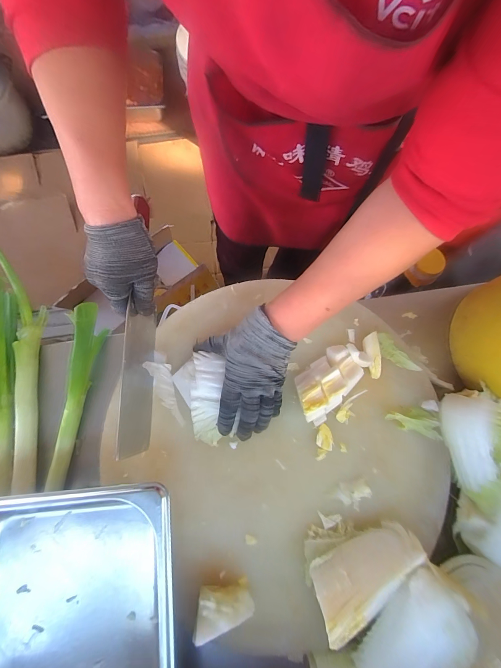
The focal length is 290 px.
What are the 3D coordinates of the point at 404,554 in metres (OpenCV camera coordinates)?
(0.172, 0.246, 0.326)

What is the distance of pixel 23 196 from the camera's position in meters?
1.26

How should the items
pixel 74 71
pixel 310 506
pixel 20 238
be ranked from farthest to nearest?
1. pixel 20 238
2. pixel 310 506
3. pixel 74 71

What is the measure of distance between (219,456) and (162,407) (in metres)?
0.10

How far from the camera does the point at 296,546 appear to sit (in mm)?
369

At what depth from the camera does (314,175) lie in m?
0.42

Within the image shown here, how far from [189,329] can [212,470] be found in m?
0.19

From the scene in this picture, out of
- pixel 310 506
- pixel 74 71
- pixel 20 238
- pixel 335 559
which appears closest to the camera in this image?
pixel 74 71

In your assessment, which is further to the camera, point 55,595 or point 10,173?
point 10,173

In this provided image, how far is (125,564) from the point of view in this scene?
1.168 feet

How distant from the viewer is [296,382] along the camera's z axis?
1.323 ft

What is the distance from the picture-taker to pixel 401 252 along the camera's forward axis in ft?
0.92

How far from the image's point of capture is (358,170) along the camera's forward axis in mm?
412

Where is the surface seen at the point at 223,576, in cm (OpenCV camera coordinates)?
(-3.3, 29.8, 35.9)

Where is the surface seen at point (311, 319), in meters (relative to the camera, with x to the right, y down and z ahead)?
(0.070, -0.016, 0.337)

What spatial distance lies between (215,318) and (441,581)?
40.1cm

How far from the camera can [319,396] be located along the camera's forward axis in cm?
38.3

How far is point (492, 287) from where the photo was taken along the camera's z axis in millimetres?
400

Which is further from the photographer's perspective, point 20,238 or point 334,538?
point 20,238

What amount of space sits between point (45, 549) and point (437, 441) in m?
0.53

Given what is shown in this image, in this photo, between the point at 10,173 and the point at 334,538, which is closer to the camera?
the point at 334,538

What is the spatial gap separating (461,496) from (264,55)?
0.53 metres

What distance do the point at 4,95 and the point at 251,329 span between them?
1545 mm
